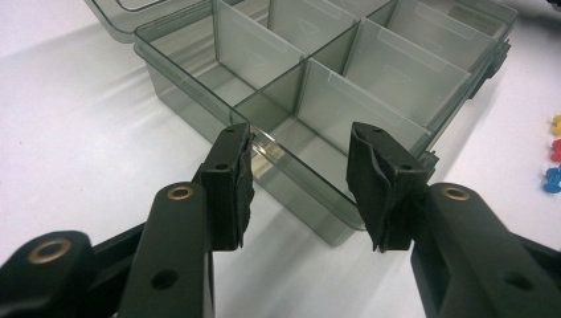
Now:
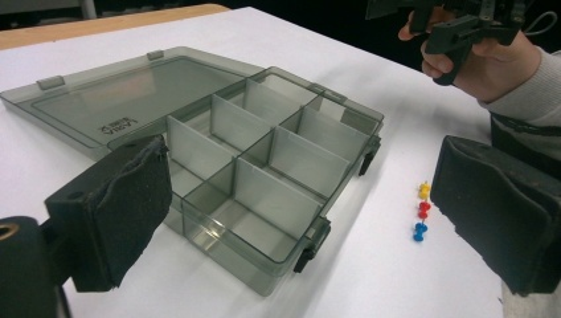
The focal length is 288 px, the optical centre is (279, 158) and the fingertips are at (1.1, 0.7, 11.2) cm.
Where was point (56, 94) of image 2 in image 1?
out of view
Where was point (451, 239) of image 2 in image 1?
out of view
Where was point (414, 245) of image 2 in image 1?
[545, 198]
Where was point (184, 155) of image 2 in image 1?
[236, 58]
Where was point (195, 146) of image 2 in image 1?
[250, 43]
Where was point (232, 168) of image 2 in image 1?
[299, 74]
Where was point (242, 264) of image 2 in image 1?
[308, 203]
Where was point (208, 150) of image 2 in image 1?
[268, 48]
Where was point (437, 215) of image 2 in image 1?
out of view
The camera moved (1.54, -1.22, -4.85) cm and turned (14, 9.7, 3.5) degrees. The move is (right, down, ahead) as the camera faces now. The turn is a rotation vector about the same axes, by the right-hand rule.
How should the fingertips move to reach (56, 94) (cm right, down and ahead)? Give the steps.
Same point in image 1: out of view, so can't triangulate
Depth ≈ 25.2 cm
Right of the camera ≈ -19.8 cm
Down from the camera ≈ -5.6 cm
From the fingertips = (right, down, depth) - fingertips = (-19.8, -5.6, 25.2) - (1.1, 0.7, 11.2) = (-20.9, -6.3, 14.0) cm
Between the fingers? no
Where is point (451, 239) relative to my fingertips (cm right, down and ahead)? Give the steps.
Same point in image 1: out of view, so can't triangulate
Depth ≈ 22.6 cm
Right of the camera ≈ 13.7 cm
Down from the camera ≈ 6.4 cm
From the fingertips = (right, down, depth) - fingertips = (13.7, 6.4, 22.6) - (1.1, 0.7, 11.2) = (12.6, 5.7, 11.4) cm
Between the fingers? no
